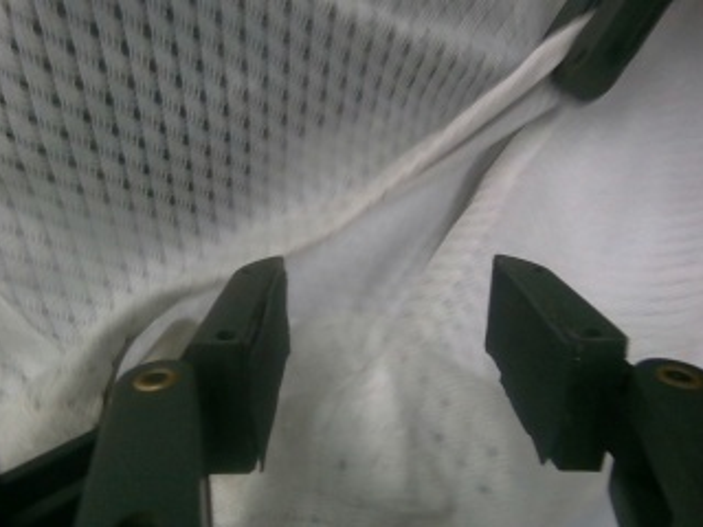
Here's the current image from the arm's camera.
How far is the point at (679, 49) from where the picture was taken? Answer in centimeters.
20.4
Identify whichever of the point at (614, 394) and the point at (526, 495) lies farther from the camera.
point at (526, 495)
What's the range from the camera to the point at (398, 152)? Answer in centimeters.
17.0
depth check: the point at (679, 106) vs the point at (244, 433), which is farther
point at (679, 106)
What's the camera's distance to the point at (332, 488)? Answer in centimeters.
11.9
